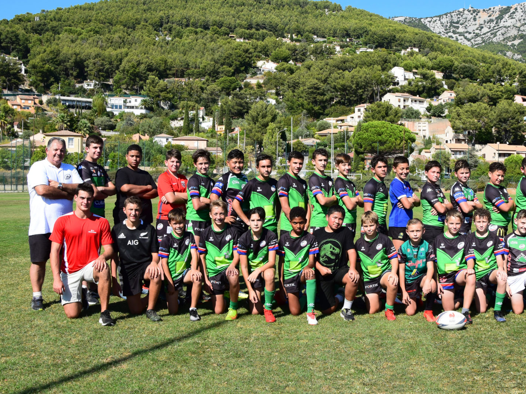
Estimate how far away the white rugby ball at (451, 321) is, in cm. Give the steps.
Edge pixels: (436, 322), (466, 321)
Physical span: about 31.5 cm
Span in pixels = sqrt((466 - 436)^2 + (322 - 321)^2) = 30 px
Focal length: about 540 px
Distance = focal length * physical span / span in pixels = 540 * 31.5 / 30 = 567.0 cm
